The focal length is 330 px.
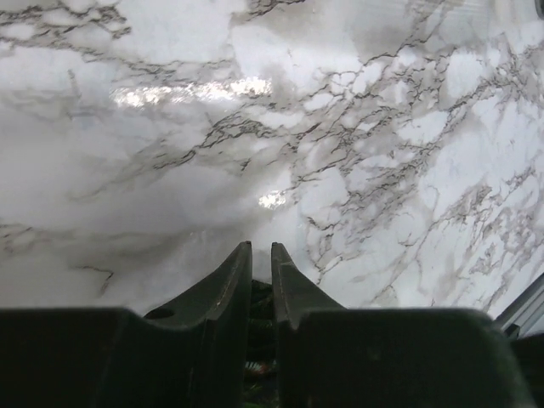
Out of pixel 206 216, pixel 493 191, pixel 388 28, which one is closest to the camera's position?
pixel 206 216

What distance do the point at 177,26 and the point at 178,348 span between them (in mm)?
143

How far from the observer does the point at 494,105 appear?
1.141 ft

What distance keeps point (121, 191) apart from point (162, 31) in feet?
0.235

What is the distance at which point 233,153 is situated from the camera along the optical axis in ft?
0.569

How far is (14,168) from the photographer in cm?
12.1

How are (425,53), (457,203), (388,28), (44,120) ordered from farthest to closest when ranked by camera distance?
(457,203), (425,53), (388,28), (44,120)

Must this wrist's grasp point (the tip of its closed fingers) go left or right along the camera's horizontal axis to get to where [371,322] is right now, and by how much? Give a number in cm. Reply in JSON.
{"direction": "right", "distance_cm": 1.6}

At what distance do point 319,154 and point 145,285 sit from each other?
125 mm

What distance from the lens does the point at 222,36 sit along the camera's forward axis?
15.8 centimetres

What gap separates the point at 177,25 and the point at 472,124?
29.9cm

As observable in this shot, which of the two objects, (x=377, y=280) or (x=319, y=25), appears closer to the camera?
(x=319, y=25)

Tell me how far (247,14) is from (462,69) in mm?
227

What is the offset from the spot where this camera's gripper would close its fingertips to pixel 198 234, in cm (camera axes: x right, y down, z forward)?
(-3.2, -0.5, 2.1)

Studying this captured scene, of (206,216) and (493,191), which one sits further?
(493,191)

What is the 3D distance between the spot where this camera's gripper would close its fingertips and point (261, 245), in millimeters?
47

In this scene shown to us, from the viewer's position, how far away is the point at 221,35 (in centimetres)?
15.8

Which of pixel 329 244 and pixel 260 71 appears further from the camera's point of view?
pixel 329 244

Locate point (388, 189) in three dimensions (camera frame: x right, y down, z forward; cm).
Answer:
(9.0, -1.5, 26.1)

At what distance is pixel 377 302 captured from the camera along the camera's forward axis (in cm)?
28.3

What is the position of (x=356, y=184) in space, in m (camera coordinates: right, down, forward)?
(0.059, -0.017, 0.238)

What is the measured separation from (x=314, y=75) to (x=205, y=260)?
124 millimetres

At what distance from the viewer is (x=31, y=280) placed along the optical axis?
0.130 metres

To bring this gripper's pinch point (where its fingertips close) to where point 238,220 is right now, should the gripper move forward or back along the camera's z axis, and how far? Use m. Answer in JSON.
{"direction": "forward", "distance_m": 0.034}

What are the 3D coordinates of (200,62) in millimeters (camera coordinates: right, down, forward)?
(-35, -68, 154)

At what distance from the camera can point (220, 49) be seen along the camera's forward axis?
15.9 centimetres

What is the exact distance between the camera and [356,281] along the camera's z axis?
0.259 metres
